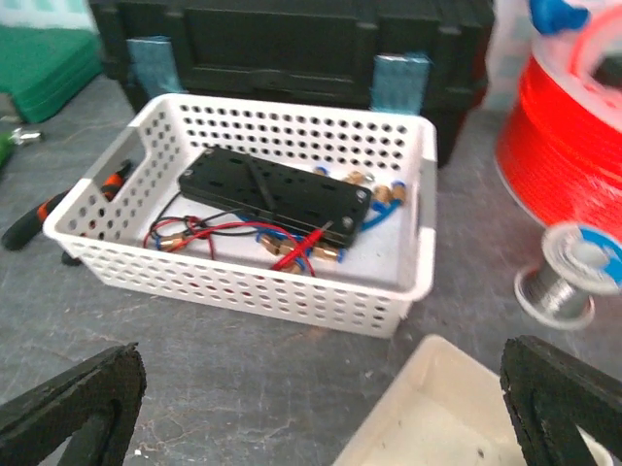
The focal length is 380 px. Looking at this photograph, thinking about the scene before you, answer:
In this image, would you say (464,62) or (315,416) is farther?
(464,62)

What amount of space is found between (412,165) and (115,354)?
13.41 inches

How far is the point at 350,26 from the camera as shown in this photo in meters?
0.326

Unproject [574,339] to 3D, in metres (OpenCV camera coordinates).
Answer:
(0.217, 0.088, 0.304)

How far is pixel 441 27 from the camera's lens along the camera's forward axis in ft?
1.021

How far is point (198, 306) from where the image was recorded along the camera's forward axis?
333mm

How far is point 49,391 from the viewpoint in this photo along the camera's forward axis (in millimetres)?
68

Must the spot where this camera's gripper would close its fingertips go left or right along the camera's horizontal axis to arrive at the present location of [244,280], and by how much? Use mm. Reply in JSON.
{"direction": "left", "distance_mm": 47}

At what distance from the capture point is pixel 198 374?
0.295 metres

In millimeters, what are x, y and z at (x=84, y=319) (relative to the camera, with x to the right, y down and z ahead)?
(-197, 78, 328)

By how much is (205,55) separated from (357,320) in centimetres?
29.6

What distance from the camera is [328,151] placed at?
41.3 cm

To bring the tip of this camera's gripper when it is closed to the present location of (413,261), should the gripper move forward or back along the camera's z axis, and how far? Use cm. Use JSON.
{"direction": "forward", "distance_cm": 18.1}

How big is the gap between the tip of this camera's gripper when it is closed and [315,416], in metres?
0.205

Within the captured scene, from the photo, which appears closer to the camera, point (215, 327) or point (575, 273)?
point (575, 273)

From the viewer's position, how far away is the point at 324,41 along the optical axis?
1.117 feet

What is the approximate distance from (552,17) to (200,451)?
493mm

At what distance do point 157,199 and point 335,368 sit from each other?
0.261m

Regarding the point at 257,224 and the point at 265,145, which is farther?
the point at 265,145

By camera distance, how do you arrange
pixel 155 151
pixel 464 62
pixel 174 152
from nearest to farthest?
1. pixel 464 62
2. pixel 155 151
3. pixel 174 152

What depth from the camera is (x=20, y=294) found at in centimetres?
34.6

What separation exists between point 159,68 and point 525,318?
42.3cm

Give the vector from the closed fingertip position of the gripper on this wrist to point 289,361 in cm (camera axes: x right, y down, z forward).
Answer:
(-1.6, 7.0, 20.4)

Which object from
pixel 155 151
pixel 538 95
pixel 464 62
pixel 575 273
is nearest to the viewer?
pixel 575 273

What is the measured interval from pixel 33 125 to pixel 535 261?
2.120ft

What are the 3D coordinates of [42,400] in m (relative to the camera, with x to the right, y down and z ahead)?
(-0.047, 0.030, 0.066)

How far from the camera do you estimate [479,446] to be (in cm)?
25.6
